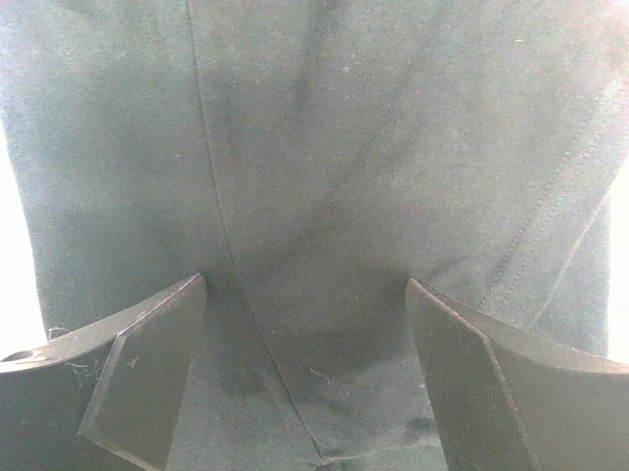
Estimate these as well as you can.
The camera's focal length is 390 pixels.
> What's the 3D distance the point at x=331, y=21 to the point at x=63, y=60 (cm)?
9.3 centimetres.
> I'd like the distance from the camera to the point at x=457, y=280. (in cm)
15.1 centimetres.
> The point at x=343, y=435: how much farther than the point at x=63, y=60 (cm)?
3.5 centimetres.
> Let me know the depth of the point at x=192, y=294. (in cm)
13.5 centimetres.
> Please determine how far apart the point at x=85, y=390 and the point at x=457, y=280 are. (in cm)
12.9 centimetres.
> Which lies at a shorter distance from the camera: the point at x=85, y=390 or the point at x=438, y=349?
The point at x=85, y=390.
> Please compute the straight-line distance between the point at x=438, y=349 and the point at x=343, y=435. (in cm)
7.7 centimetres.
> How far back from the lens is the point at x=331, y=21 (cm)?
12.9 centimetres.
